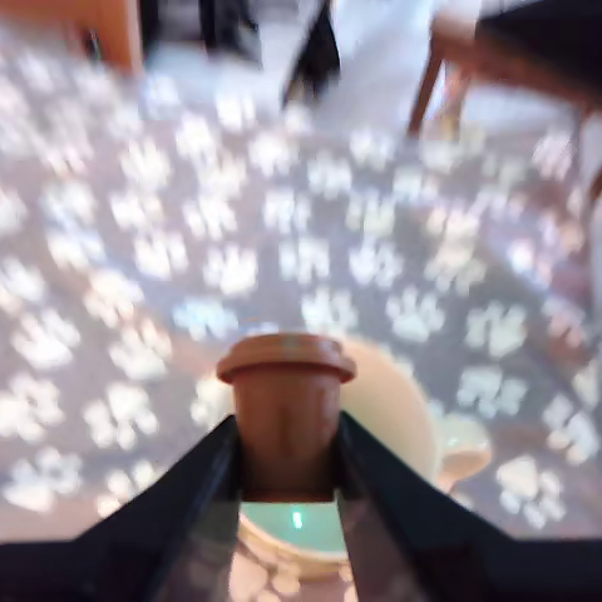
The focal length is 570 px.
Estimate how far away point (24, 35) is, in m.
0.49
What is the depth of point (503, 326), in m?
0.32
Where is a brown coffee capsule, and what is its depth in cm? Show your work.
Pixel: (285, 376)
Edge pixels: (286, 334), (286, 502)
Apparent size = 502 - 334 = 168 px
Actual size ≈ 3.3 cm
Depth = focal length × actual size / apparent size = 570 × 3.3 / 168 = 11.2 cm
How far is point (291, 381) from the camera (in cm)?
10.9
